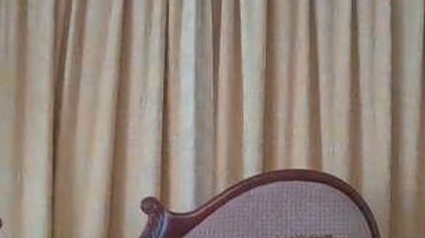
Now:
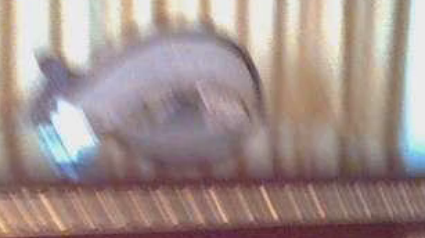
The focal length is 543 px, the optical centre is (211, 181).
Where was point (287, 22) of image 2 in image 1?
[403, 157]
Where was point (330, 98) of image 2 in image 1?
out of view
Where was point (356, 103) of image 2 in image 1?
out of view
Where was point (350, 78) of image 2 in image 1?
out of view
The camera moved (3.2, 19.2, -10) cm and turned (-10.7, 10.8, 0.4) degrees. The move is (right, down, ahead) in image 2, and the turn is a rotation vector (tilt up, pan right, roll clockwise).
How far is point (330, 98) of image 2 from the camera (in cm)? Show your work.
Same point in image 1: out of view, so can't triangulate
Estimated depth ≈ 270.3 cm
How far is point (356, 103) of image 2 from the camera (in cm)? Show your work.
Same point in image 1: out of view, so can't triangulate
Estimated depth ≈ 278.5 cm
